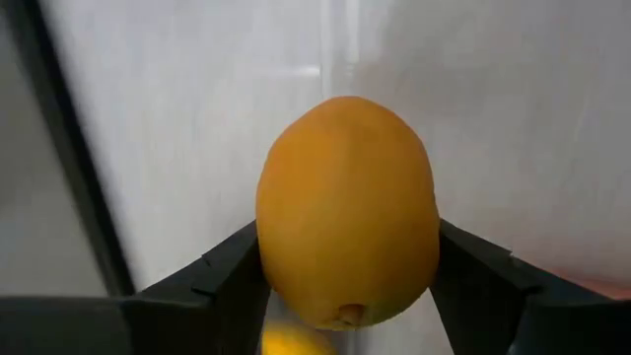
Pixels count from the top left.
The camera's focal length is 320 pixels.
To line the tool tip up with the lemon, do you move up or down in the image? up
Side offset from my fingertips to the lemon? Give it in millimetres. 3 millimeters left
